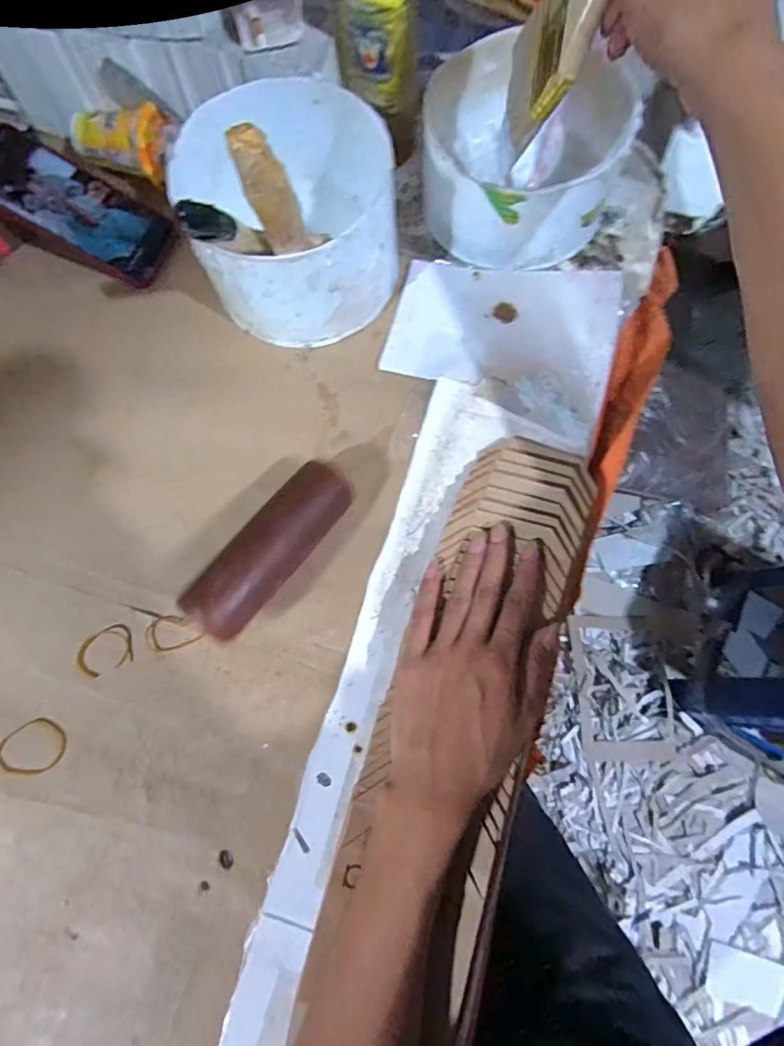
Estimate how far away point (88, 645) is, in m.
0.369
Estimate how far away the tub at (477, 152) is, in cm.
44.4
